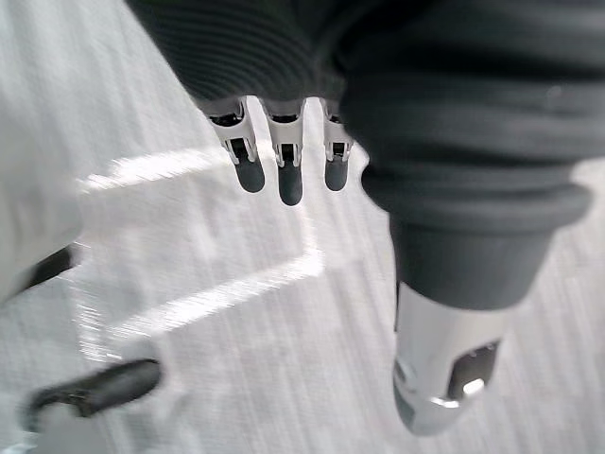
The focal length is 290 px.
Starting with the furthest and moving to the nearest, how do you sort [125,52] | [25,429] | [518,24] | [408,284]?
[125,52]
[25,429]
[408,284]
[518,24]

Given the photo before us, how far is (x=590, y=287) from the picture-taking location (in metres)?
1.026

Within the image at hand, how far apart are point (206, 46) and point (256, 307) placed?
532mm

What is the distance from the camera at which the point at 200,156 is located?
21.25 inches

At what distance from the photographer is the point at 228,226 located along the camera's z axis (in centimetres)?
55.0

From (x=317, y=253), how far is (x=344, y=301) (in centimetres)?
12.2

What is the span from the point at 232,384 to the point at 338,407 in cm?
23.0

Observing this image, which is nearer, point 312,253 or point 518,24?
point 518,24

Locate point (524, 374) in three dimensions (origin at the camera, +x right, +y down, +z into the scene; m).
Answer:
(0.625, 0.408, 0.832)

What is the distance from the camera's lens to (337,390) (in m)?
0.596

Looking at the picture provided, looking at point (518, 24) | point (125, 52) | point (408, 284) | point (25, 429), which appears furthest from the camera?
point (125, 52)

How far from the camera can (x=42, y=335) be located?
427mm

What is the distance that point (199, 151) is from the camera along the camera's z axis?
0.540 metres

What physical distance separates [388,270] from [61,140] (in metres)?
0.667

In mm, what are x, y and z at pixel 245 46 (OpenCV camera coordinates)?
(-14, -40, 61)

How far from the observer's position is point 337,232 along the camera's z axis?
0.639 meters

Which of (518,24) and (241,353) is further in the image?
(241,353)

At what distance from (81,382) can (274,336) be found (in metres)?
0.310

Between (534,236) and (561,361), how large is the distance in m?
1.222

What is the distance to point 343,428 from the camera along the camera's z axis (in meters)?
0.590

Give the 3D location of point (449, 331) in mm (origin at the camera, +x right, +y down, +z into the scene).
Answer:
(29, 20, 60)

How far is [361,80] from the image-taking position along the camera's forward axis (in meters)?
0.050
